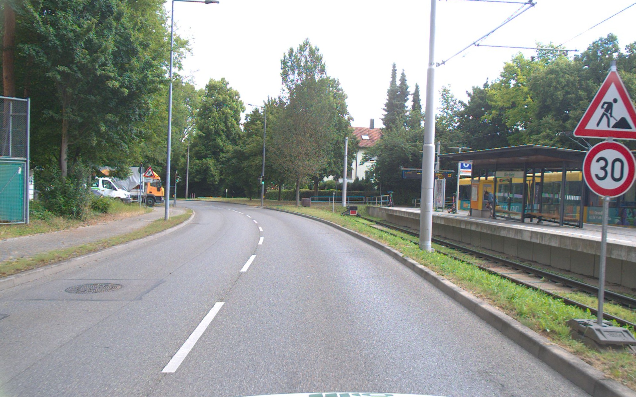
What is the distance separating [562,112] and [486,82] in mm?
19397

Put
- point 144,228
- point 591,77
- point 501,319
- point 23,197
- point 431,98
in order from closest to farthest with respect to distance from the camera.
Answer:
1. point 501,319
2. point 431,98
3. point 23,197
4. point 144,228
5. point 591,77

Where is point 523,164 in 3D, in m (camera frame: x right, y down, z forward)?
(9.17, -1.34, 24.51)

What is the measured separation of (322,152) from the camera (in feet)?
166

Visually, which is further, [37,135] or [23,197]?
[37,135]

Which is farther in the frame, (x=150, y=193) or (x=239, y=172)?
(x=239, y=172)

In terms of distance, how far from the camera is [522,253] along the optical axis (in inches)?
761

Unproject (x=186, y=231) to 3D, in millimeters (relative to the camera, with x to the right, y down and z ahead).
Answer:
(-5635, 1420, 22018)

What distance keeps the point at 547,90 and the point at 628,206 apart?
2250 cm

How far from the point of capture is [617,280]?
45.4ft

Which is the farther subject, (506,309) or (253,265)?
(253,265)

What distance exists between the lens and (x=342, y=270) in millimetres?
11056

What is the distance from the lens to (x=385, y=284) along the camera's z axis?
9471mm

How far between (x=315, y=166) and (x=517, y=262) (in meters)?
31.2

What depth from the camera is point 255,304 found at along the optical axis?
7.60m

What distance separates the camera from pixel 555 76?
42748mm

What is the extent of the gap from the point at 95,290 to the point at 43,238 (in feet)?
24.9

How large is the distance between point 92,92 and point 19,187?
15.5 ft

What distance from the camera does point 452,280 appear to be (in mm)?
9040

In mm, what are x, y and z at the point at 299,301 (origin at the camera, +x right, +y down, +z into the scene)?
(-351, 1483, 7825)

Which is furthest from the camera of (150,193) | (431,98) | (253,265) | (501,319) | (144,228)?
(150,193)

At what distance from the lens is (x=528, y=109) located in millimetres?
54400

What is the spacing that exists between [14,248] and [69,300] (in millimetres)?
5810
